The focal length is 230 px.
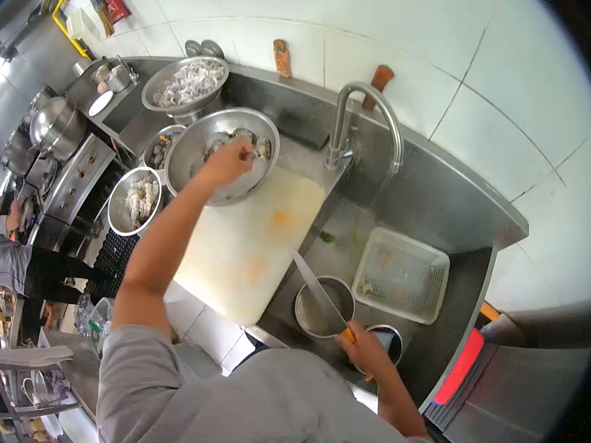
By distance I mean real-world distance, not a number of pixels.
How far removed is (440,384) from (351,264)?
51.7 centimetres

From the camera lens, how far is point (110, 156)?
3.796 feet

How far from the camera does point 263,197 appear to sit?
0.579 meters

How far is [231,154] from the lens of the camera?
14.56 inches

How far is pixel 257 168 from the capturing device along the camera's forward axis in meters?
0.565

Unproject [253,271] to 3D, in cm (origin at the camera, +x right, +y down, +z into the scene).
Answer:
(-9.7, 11.6, 51.5)

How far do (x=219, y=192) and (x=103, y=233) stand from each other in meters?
1.722

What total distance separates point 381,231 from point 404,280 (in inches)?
8.14

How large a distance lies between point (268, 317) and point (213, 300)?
0.356 meters

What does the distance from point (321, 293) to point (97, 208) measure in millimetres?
1924

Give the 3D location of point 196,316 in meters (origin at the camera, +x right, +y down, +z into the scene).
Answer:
(-0.594, 0.586, 1.214)

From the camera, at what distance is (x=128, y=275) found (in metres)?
0.252

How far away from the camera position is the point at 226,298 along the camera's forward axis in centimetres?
49.4

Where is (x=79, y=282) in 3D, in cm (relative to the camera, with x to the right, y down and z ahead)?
(-204.9, 59.6, 136.8)

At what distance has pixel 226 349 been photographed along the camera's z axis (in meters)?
1.214

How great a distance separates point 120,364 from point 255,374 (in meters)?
0.229

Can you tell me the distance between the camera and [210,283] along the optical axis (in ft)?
1.660

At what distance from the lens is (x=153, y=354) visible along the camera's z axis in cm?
17.8
